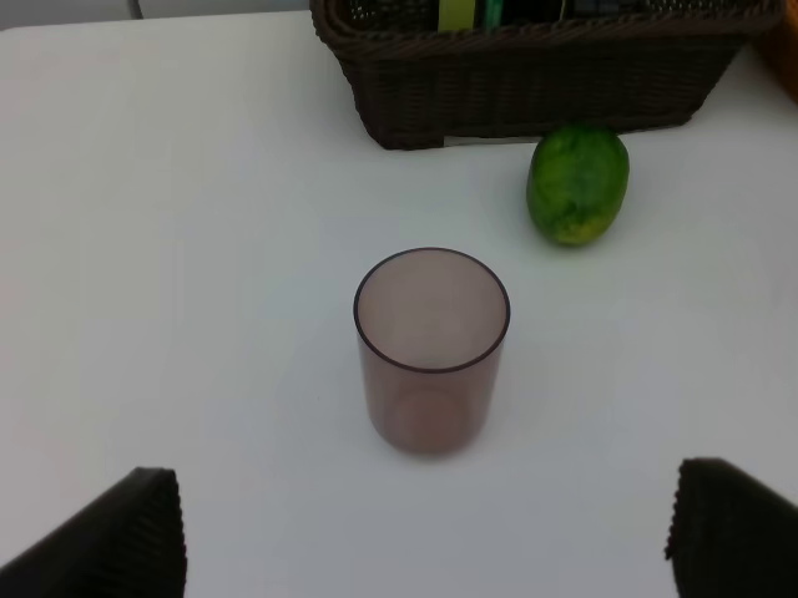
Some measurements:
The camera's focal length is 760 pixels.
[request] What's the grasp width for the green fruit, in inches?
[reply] Around 2.3 inches.
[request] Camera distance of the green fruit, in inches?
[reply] Around 17.7 inches.
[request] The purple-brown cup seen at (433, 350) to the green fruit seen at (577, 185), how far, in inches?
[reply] Around 5.6 inches.
